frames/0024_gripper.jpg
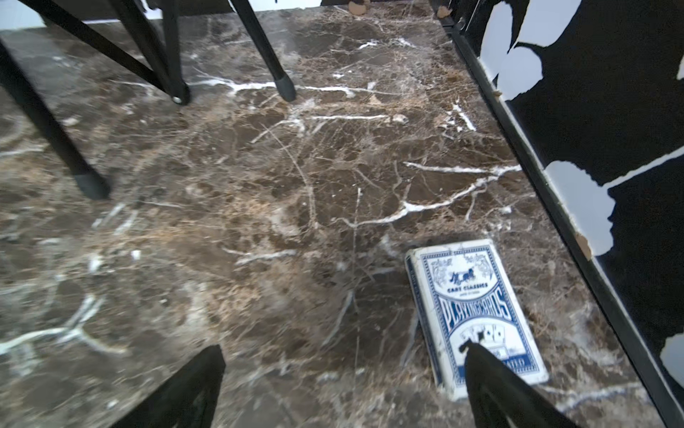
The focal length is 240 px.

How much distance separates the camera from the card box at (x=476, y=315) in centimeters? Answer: 16.9
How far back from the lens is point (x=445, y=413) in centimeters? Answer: 16.2
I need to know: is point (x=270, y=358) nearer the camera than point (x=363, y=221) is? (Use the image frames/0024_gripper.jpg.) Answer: yes
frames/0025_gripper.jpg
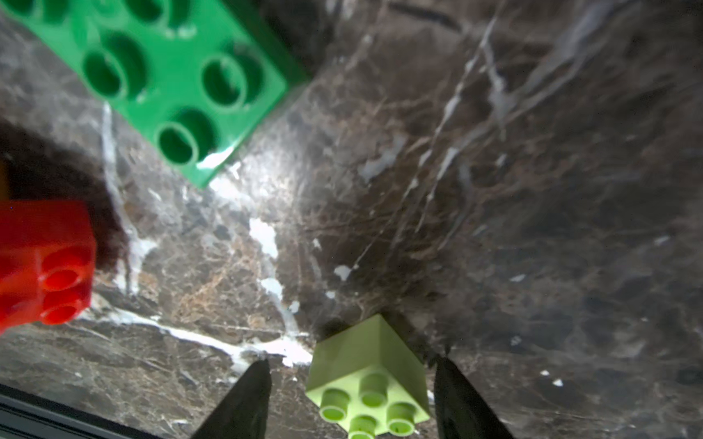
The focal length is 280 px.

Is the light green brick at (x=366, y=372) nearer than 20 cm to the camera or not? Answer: yes
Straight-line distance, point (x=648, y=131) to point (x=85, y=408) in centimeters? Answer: 27.0
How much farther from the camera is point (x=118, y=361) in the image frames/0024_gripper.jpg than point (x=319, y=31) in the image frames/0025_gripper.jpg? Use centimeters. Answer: 10.4
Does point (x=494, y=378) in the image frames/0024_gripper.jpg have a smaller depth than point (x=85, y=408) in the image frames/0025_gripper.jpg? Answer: yes
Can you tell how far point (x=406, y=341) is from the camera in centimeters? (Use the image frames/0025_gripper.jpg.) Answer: 10.8
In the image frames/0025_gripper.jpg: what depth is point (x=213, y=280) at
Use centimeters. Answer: 10.2
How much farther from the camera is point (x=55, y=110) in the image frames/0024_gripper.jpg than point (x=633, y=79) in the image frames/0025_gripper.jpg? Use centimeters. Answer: 19.3
